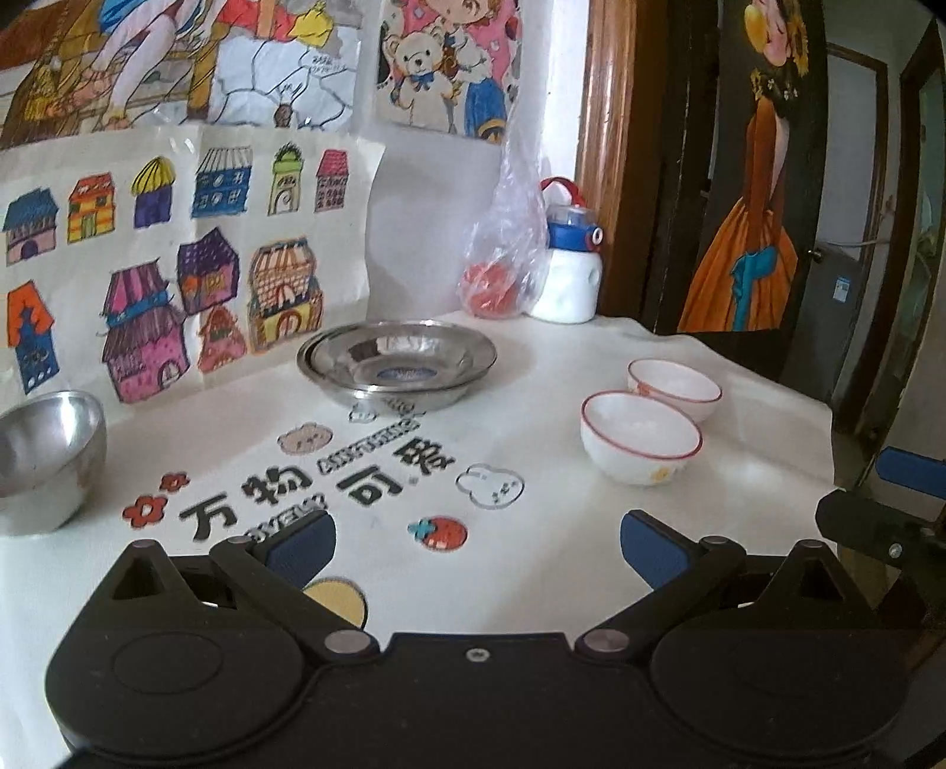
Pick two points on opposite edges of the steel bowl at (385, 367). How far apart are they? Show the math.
Actual span ≈ 14.9 cm
Edge pixels: (300, 369), (491, 366)
Apparent span = √((491 − 300)² + (369 − 366)²) = 191 px
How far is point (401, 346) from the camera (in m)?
0.409
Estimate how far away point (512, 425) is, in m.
0.336
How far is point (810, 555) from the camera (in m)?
0.072
